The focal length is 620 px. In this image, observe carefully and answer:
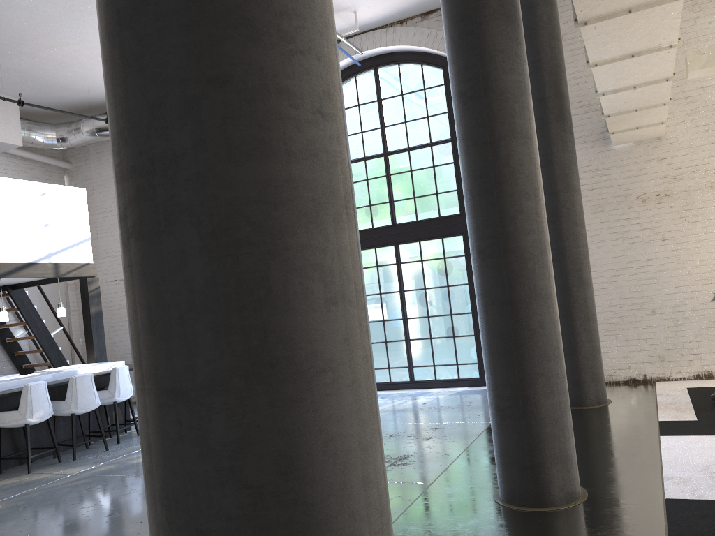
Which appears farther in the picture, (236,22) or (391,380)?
(391,380)

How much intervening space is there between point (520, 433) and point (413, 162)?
604 centimetres

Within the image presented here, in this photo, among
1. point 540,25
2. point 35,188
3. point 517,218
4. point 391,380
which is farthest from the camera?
point 391,380

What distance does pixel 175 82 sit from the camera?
3.84 feet

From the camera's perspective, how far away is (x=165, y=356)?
1.18m

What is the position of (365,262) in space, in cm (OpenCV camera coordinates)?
(13, -24, 969)

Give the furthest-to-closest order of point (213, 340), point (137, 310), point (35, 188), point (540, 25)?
point (35, 188)
point (540, 25)
point (137, 310)
point (213, 340)

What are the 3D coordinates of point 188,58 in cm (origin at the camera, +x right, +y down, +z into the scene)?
(-32, -41, 117)

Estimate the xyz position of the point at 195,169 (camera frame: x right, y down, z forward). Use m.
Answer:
(-0.30, -0.20, 1.16)

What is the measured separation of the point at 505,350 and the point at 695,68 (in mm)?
3382

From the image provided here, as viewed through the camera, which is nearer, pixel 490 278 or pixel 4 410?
pixel 490 278

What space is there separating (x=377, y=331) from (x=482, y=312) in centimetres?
555

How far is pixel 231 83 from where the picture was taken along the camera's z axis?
3.84 ft

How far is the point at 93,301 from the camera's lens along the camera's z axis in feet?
29.3

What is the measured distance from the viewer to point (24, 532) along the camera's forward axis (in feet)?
15.1

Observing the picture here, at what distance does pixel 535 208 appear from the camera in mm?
4005

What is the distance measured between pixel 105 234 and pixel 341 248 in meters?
11.4

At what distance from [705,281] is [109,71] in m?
7.78

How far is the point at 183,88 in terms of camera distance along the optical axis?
117 centimetres

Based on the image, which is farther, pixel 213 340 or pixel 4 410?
pixel 4 410

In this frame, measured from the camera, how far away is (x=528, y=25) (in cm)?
689

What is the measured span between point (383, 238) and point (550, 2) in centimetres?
398

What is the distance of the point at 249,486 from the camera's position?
114 cm
